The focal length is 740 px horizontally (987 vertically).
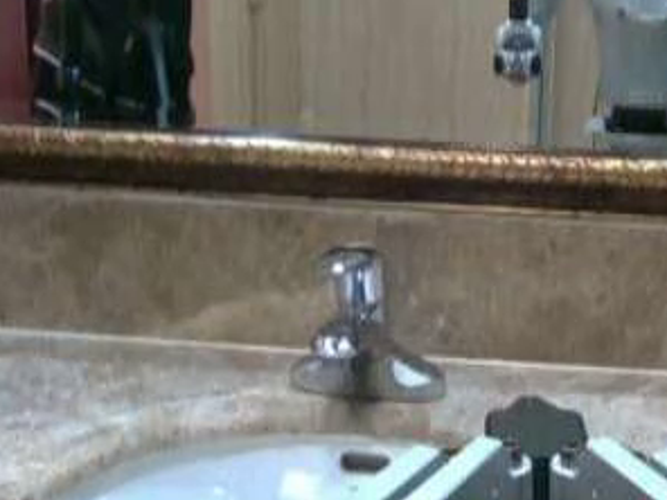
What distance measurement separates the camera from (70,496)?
2.155 ft

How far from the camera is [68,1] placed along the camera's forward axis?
1.560 metres

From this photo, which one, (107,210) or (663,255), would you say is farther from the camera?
(107,210)

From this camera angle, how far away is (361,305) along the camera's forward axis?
705 millimetres

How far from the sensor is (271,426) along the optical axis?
2.392ft

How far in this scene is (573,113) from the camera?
259.8 centimetres

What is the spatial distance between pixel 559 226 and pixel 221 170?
1.175 ft

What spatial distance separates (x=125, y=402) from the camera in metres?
0.768

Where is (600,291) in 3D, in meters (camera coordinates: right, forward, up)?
(0.281, 0.745, -0.034)

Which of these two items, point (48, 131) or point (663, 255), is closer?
point (663, 255)

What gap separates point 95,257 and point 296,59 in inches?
82.96

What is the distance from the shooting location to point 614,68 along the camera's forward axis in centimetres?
138.7

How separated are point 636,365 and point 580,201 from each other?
0.484ft

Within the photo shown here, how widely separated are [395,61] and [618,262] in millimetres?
2167

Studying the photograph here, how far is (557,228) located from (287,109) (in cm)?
205.4

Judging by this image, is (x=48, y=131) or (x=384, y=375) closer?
(x=384, y=375)

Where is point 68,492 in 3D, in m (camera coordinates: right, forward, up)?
(-0.204, 0.658, -0.144)

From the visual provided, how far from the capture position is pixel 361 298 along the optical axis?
2.312 ft

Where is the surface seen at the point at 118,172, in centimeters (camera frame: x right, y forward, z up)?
(-22.0, 84.3, 6.4)

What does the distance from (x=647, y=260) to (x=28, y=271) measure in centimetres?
66.7

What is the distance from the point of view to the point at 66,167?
33.71 inches
